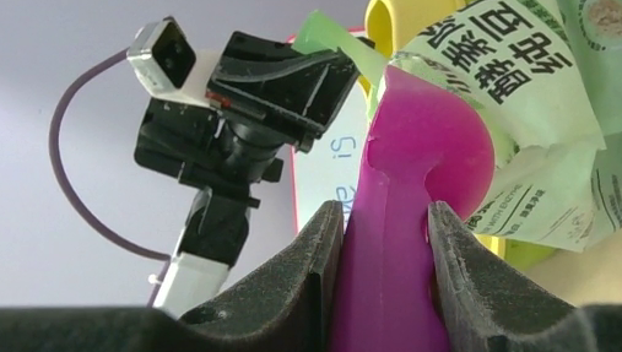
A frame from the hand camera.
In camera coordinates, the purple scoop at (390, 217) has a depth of 0.133 m.
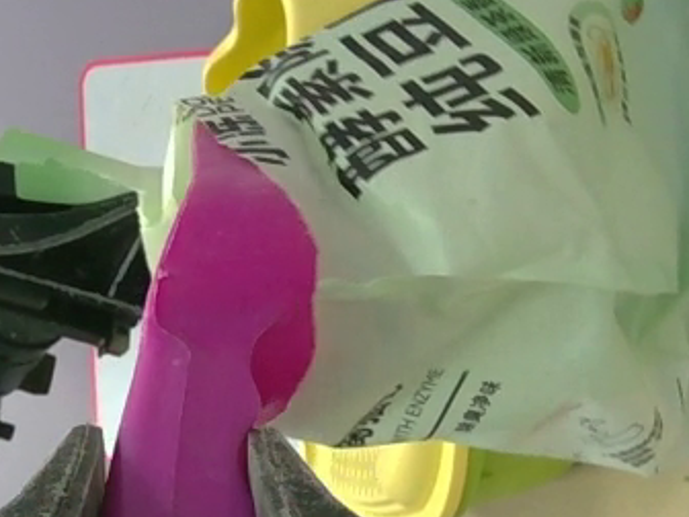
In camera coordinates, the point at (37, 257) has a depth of 0.386 m.
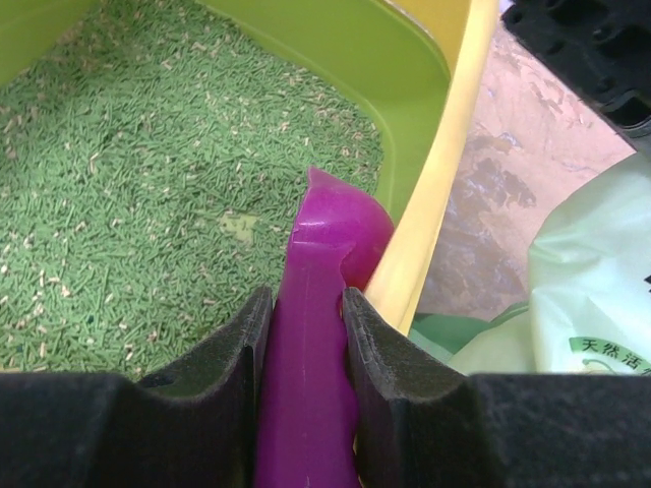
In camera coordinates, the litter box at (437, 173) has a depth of 0.171 m.
